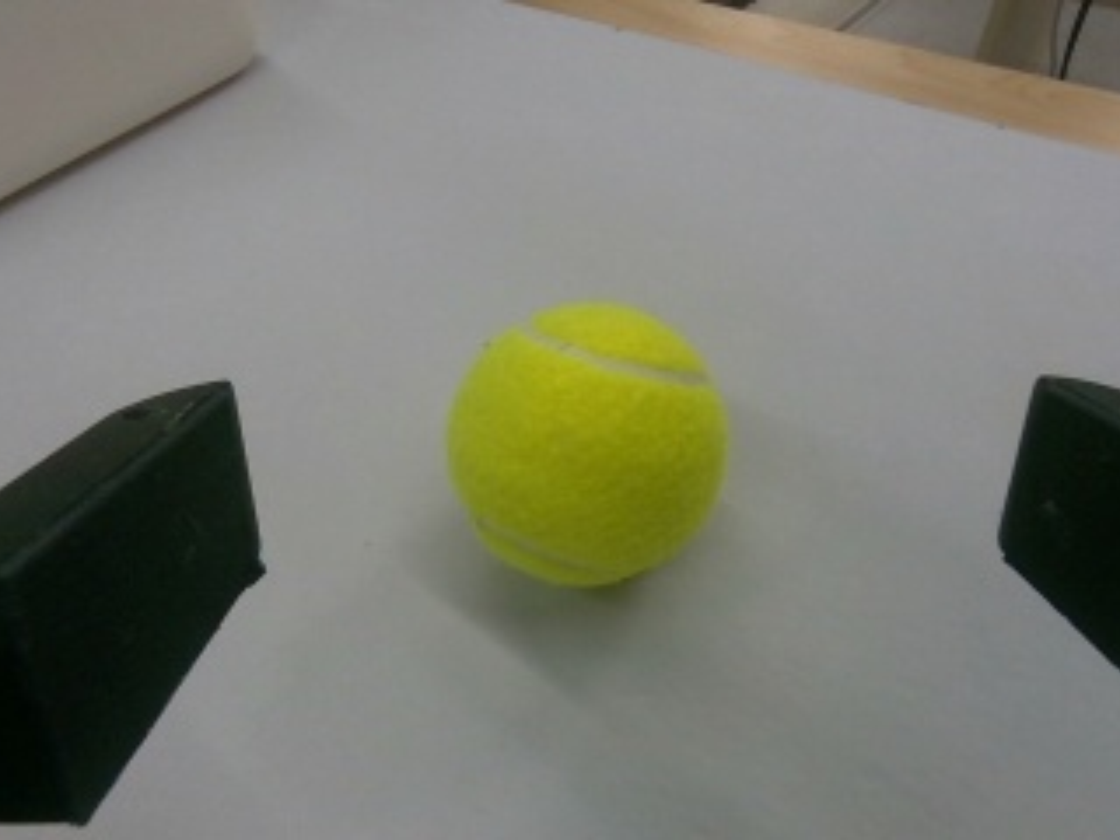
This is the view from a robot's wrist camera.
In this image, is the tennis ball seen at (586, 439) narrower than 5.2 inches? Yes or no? yes
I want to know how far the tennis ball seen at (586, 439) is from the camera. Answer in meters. Close to 0.155 meters.
